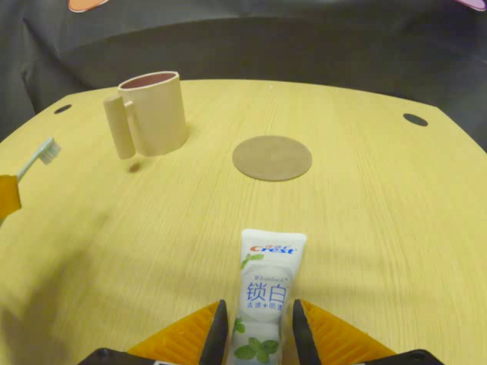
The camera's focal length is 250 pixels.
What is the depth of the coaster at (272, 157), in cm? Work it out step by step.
Real span ≈ 9.2 cm
Opposite edges: (231, 158), (312, 158)
Span in the image = 312 - 231 = 81 px
Distance from the camera = focal length * real span / span in the image = 250 * 9.2 / 81 = 28.4 cm
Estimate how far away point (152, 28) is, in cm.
39.7
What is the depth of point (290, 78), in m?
0.49
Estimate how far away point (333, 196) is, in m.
0.24
